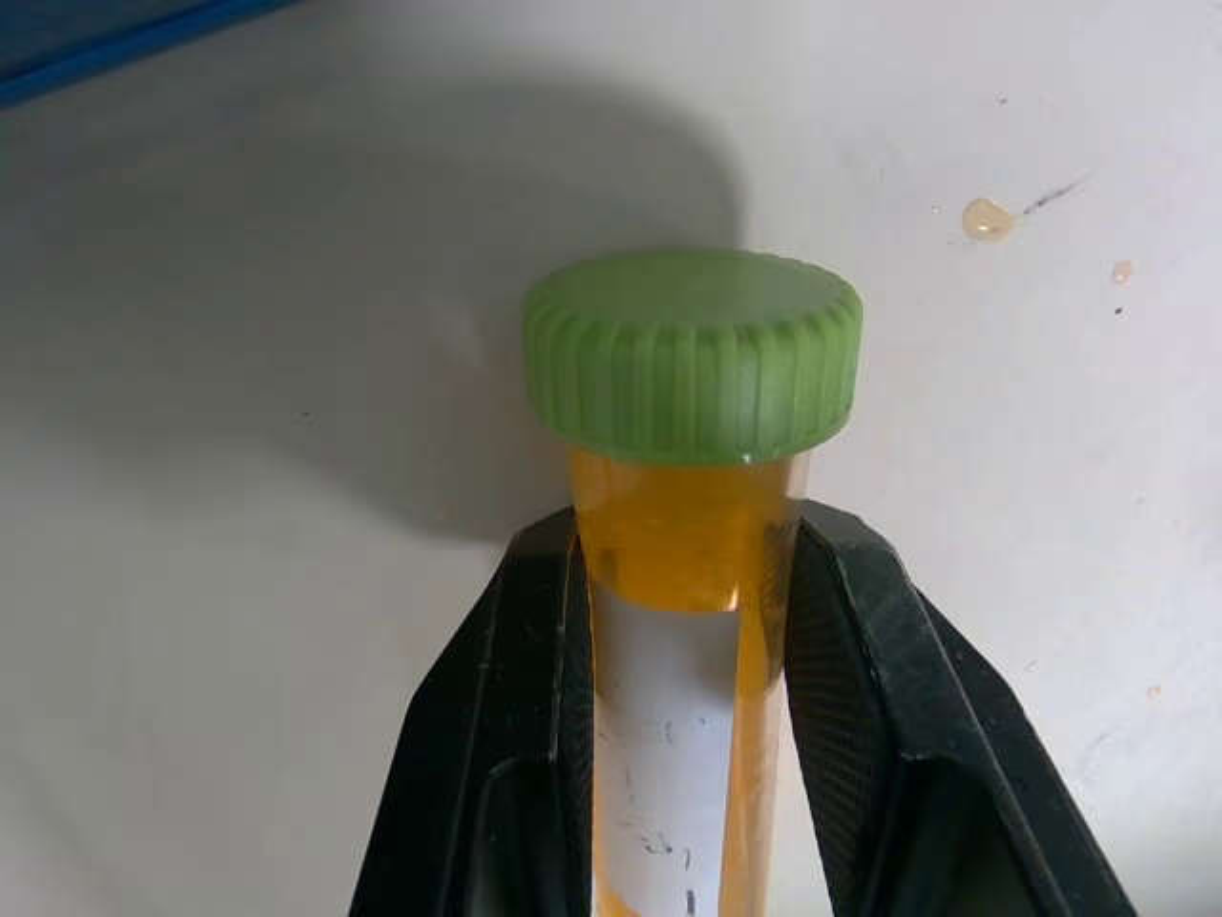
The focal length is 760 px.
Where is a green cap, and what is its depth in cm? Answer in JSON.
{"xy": [669, 358], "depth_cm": 6.6}
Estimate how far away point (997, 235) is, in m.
0.101
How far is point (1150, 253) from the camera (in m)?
0.105
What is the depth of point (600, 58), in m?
0.084
